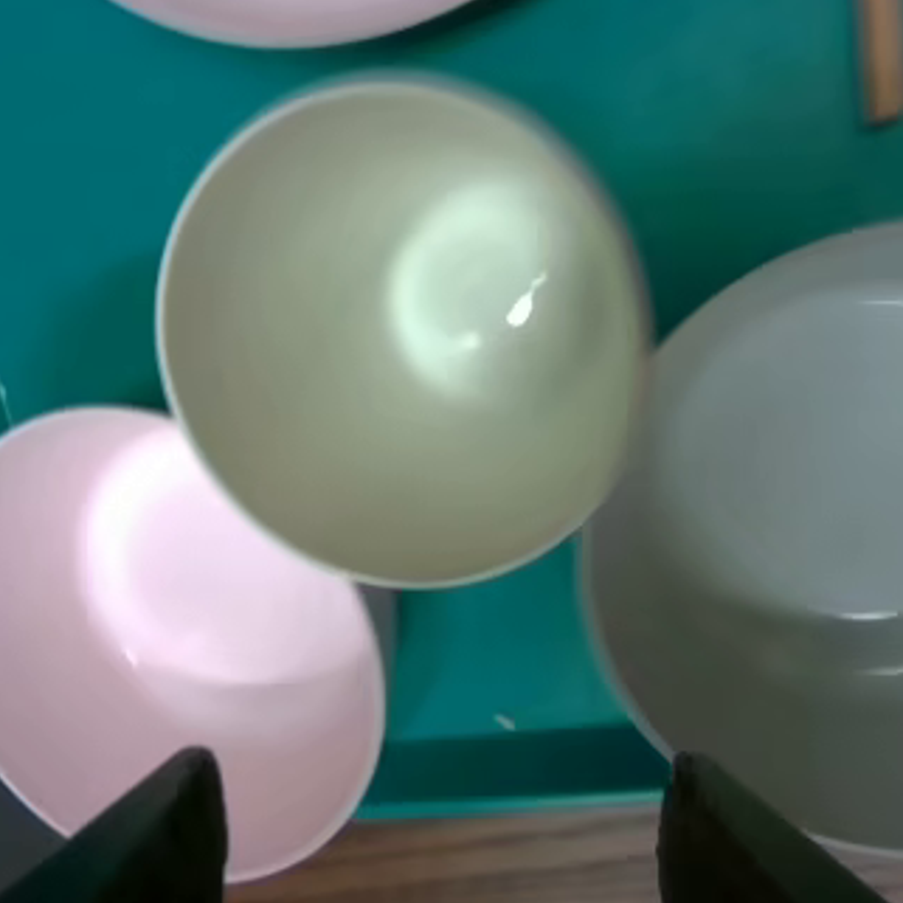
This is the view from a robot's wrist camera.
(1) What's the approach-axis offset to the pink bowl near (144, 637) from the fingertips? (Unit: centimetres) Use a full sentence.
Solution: The along-axis distance from the fingertips to the pink bowl near (144, 637) works out to 14.8cm.
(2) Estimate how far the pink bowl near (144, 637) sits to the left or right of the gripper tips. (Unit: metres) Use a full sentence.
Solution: The arm's lateral step to align the jaws with the pink bowl near (144, 637) is 0.087m to the left.
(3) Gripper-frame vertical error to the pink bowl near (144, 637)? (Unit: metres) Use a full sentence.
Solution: In the gripper's own frame, the vertical correction needed to align with the pink bowl near (144, 637) is 0.084m down.
